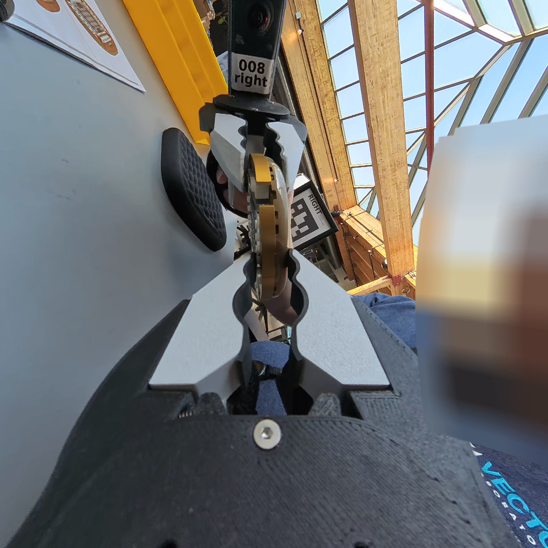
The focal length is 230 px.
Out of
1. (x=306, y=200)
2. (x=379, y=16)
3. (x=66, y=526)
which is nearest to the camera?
(x=66, y=526)

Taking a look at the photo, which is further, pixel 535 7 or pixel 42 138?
pixel 535 7

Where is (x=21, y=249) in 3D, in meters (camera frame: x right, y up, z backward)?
(-0.106, 0.010, -0.096)

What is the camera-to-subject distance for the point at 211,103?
212 mm

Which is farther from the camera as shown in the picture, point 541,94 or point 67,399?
point 541,94

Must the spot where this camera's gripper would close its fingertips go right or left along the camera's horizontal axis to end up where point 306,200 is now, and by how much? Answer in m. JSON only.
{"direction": "right", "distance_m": 0.139}

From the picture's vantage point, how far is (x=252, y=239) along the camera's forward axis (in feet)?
0.507

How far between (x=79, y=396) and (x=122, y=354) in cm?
2.8

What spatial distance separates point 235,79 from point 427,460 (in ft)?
0.969

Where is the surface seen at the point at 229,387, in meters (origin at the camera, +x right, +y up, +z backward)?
(-0.014, -0.036, -0.072)

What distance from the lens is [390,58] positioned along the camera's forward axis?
3545mm

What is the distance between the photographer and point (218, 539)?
38 mm

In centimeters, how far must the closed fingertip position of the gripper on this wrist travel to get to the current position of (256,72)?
19.0

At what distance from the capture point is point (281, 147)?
0.171 m

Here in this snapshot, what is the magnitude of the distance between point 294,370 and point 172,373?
3.8cm

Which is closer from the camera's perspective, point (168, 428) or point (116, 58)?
point (168, 428)

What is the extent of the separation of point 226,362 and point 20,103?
0.176 meters

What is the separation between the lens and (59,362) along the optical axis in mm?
93

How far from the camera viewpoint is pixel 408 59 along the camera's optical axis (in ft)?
15.655

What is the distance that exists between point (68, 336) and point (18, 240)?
0.045m

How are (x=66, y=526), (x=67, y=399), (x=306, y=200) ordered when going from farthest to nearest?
1. (x=306, y=200)
2. (x=67, y=399)
3. (x=66, y=526)

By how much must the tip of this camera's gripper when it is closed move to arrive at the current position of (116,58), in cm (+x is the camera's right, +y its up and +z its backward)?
(-17.8, 23.1, -10.8)

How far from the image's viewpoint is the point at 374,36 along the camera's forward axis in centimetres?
339.0

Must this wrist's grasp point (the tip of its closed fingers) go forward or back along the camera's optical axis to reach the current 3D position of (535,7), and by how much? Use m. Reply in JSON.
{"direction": "forward", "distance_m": 3.519}

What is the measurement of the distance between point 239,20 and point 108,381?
26.4 cm

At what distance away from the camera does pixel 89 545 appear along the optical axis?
0.037 meters

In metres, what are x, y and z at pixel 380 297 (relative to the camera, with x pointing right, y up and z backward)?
(0.202, -0.044, -0.434)
